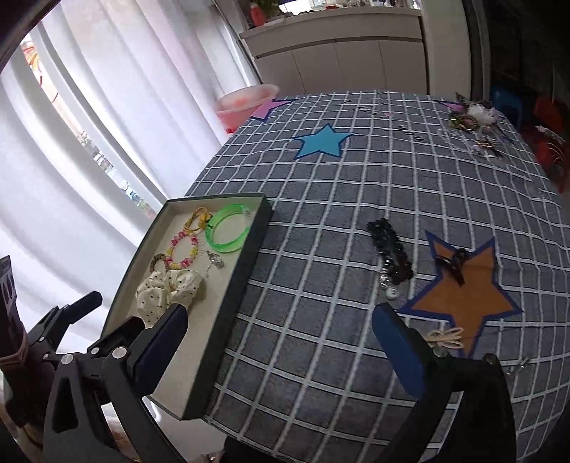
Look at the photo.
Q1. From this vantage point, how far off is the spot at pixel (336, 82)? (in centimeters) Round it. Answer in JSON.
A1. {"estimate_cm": 116}

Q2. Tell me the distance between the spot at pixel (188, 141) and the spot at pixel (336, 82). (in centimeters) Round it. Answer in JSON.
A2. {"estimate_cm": 106}

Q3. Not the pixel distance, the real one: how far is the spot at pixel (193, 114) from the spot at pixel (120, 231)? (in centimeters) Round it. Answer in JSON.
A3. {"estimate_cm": 61}

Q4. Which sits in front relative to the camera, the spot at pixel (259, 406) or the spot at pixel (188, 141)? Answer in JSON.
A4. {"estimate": "spot at pixel (259, 406)"}

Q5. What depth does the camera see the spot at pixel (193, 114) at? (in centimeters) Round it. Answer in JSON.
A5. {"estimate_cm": 82}

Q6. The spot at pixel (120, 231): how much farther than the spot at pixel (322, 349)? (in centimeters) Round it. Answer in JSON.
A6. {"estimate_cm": 39}

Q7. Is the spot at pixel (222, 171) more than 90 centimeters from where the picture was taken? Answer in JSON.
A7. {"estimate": false}

